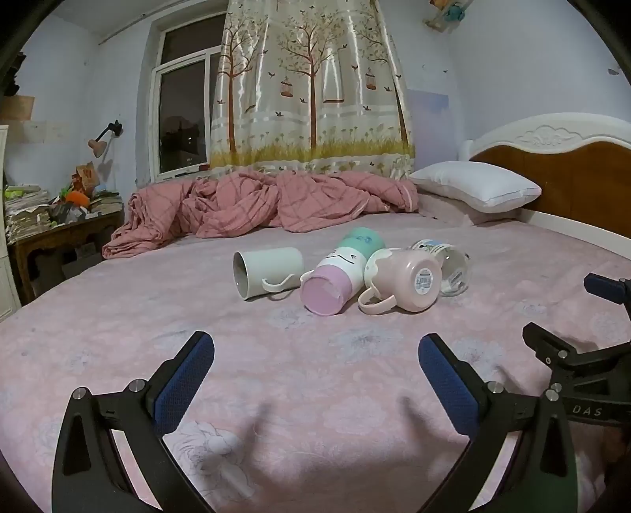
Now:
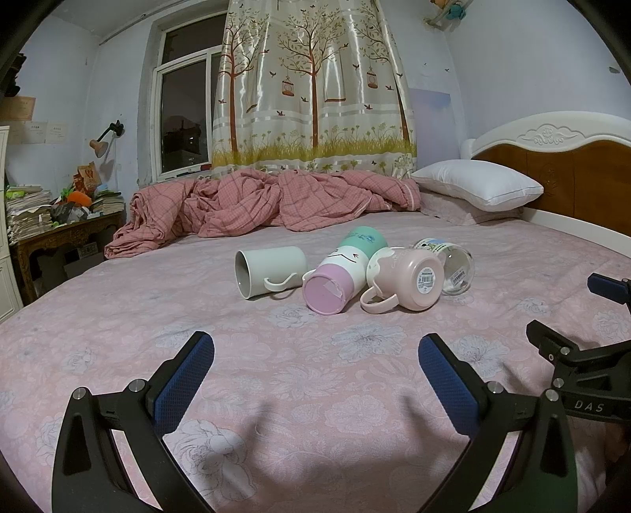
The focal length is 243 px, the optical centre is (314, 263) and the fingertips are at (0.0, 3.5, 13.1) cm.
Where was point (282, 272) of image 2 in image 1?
[280, 273]
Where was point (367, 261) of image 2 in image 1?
[365, 262]
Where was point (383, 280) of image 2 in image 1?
[380, 281]
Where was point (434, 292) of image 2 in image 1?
[432, 293]
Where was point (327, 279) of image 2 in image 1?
[325, 280]
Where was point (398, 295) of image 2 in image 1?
[396, 296]
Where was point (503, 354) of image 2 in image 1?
[499, 355]
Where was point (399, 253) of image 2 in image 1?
[397, 254]
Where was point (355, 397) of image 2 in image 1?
[353, 398]
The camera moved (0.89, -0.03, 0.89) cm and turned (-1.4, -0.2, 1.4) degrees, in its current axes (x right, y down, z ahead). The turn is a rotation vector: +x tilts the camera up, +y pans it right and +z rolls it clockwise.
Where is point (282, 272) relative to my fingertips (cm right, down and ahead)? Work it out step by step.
In image 1: (280, 273)
Lens distortion: small
Corrected for the turn = (280, 273) rotated by (1.4, 0.2, -1.4) degrees = (281, 268)
Disparity in y = 268 - 272 = -4 px, too small to triangulate
Estimated depth ≈ 38.8 cm
Right of the camera = (x - centre x) * depth / focal length = (282 - 314) * 38.8 / 243 = -5.1 cm
Down from the camera = (y - centre y) * depth / focal length = (272 - 263) * 38.8 / 243 = 1.4 cm
Offset = (right, down, depth) - fingertips = (-5.1, 1.4, 38.8) - (0.0, 3.5, 13.1) = (-5.1, -2.1, 25.7) cm
Between the fingers? no
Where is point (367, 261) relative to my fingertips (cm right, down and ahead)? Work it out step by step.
In image 1: (365, 262)
Lens distortion: small
Corrected for the turn = (365, 262) rotated by (1.4, 0.2, -1.4) degrees = (366, 255)
Disparity in y = 255 - 261 = -6 px, too small to triangulate
Estimated depth ≈ 37.5 cm
Right of the camera ≈ 8.4 cm
Down from the camera ≈ -0.3 cm
Offset = (right, down, depth) - fingertips = (8.4, -0.3, 37.5) - (0.0, 3.5, 13.1) = (8.4, -3.8, 24.4) cm
Between the fingers? no
